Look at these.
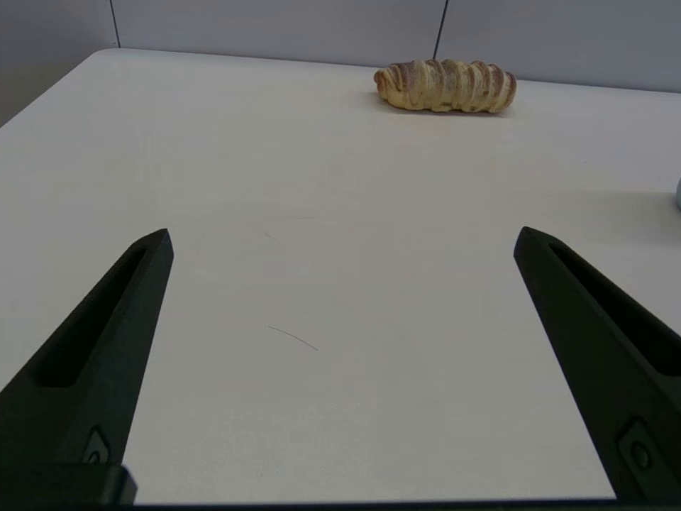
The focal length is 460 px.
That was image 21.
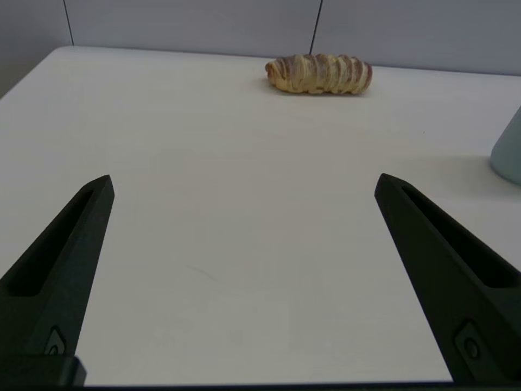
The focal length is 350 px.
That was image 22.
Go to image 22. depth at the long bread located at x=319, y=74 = 476 millimetres.
